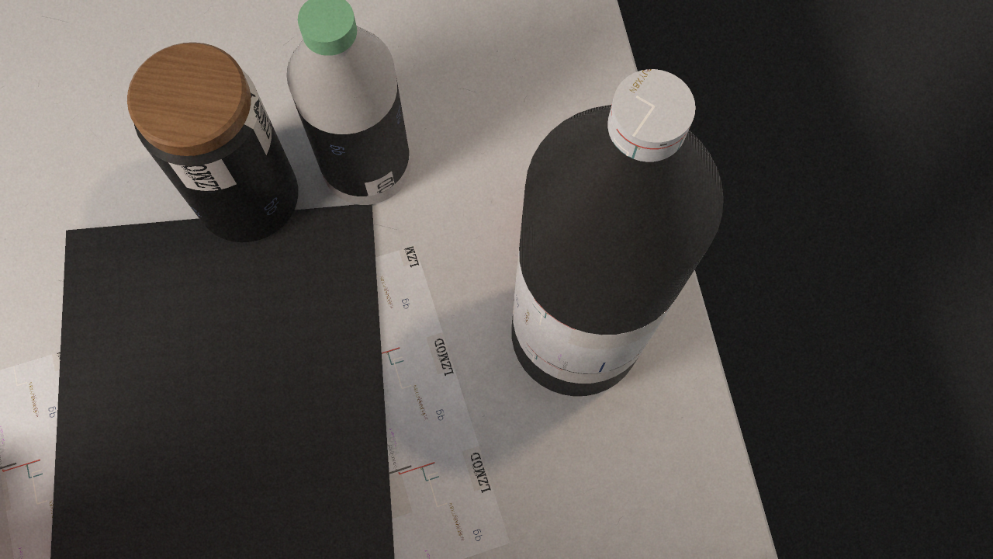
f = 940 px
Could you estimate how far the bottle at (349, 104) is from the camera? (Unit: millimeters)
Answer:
Roughly 538 mm.
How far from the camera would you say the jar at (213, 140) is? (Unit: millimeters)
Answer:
Its depth is about 518 mm.
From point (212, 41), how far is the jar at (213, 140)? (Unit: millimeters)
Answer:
I'd say 221 mm.
